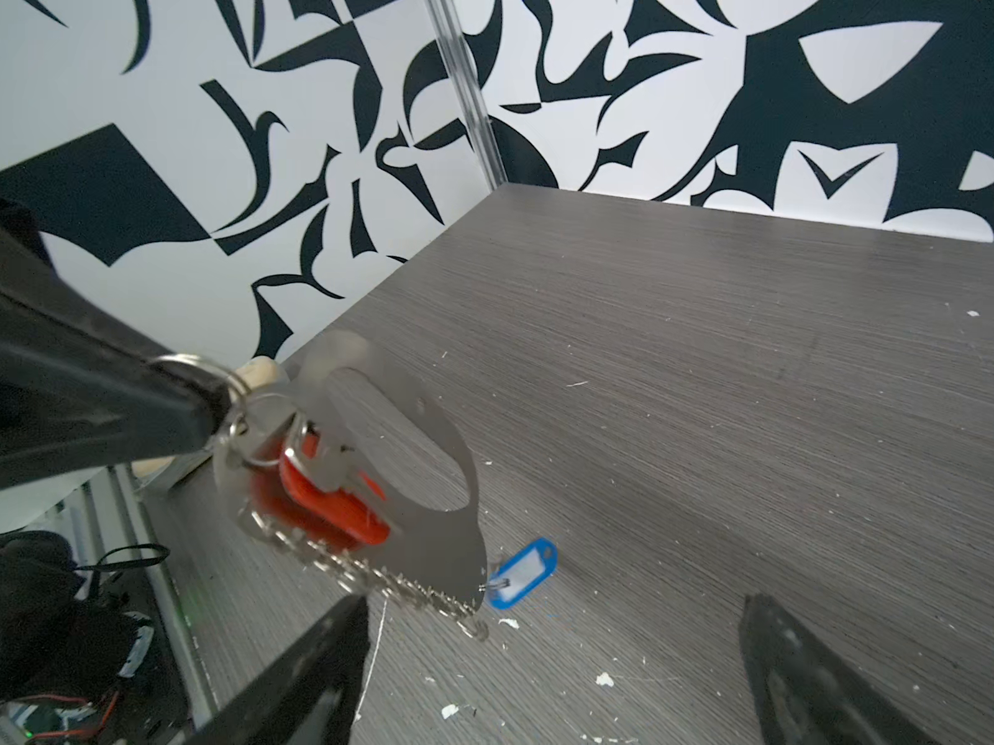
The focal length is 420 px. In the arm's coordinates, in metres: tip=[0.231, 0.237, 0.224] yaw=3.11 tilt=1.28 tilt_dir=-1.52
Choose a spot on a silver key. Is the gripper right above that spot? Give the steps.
Silver key: pixel (340, 470)
Where the gripper would land: (656, 744)
Offset right in the picture ≈ -0.060 m
Offset up in the picture ≈ 0.039 m
Picture right, in the arm's axes = (cos(yaw), sin(yaw)) = (cos(3.11), sin(3.11)) = (-1.000, 0.032)
Picture up, in the arm's axes = (-sin(yaw), cos(yaw)) = (-0.032, -1.000)
Move = offset right * picture right + offset up * picture up = -0.060 * (-1.000, 0.032) + 0.039 * (-0.032, -1.000) = (0.059, -0.041) m
Goal = tip + move = (0.231, 0.237) + (0.059, -0.041) = (0.290, 0.196) m
Length of the move = sqrt(0.059^2 + (-0.041)^2) = 0.072 m
Lined up (within 0.02 m)? 0.072 >= 0.02, so no
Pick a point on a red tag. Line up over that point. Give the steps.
Red tag: pixel (330, 510)
Where the gripper would land: (656, 744)
Offset right in the picture ≈ -0.064 m
Offset up in the picture ≈ 0.030 m
Picture right, in the arm's axes = (cos(yaw), sin(yaw)) = (cos(3.11), sin(3.11)) = (-1.000, 0.032)
Picture up, in the arm's axes = (-sin(yaw), cos(yaw)) = (-0.032, -1.000)
Move = offset right * picture right + offset up * picture up = -0.064 * (-1.000, 0.032) + 0.030 * (-0.032, -1.000) = (0.063, -0.032) m
Goal = tip + move = (0.231, 0.237) + (0.063, -0.032) = (0.294, 0.205) m
Length of the move = sqrt(0.063^2 + (-0.032)^2) = 0.071 m
Lined up before moving (within 0.02 m)? 0.071 >= 0.02, so no
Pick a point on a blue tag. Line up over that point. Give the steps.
Blue tag: pixel (524, 575)
Where the gripper would land: (656, 744)
Offset right in the picture ≈ -0.077 m
Offset up in the picture ≈ 0.092 m
Picture right, in the arm's axes = (cos(yaw), sin(yaw)) = (cos(3.11), sin(3.11)) = (-1.000, 0.032)
Picture up, in the arm's axes = (-sin(yaw), cos(yaw)) = (-0.032, -1.000)
Move = offset right * picture right + offset up * picture up = -0.077 * (-1.000, 0.032) + 0.092 * (-0.032, -1.000) = (0.074, -0.094) m
Goal = tip + move = (0.231, 0.237) + (0.074, -0.094) = (0.305, 0.143) m
Length of the move = sqrt(0.074^2 + (-0.094)^2) = 0.120 m
Lined up before moving (within 0.02 m)? 0.120 >= 0.02, so no
